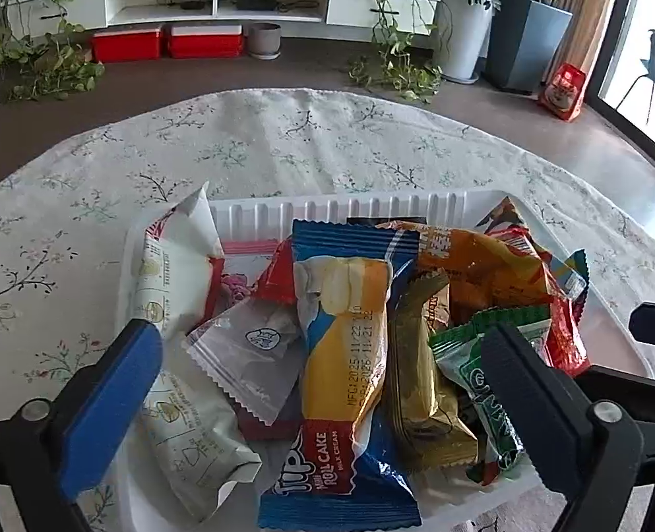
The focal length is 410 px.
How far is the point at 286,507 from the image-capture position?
0.136 meters

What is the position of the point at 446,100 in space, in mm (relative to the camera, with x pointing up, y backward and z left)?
(734, -1678, -543)

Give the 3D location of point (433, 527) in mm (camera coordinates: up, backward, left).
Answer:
(-102, -130, -40)

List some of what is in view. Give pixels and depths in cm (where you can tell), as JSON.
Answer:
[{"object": "orange packet", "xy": [477, 266], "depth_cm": 18.5}, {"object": "green seed packet", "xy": [478, 385]}, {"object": "gold bar", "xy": [424, 381], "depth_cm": 16.0}, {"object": "white plastic tray", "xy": [333, 206], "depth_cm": 25.8}]

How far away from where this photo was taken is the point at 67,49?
130.6 centimetres

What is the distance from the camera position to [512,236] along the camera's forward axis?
0.228 meters

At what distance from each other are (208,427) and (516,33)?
2174mm

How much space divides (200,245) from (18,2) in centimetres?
190.7

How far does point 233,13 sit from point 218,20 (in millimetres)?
73

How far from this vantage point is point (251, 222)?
0.809 ft

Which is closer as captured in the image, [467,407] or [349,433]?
[349,433]

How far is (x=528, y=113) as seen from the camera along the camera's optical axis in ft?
5.789

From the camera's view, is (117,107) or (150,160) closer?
(150,160)

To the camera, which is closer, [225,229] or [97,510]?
[97,510]

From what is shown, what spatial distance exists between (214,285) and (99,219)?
121mm

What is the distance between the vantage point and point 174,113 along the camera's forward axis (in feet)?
1.215

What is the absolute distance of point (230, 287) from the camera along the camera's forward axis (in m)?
0.207

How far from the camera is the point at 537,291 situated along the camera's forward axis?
170mm
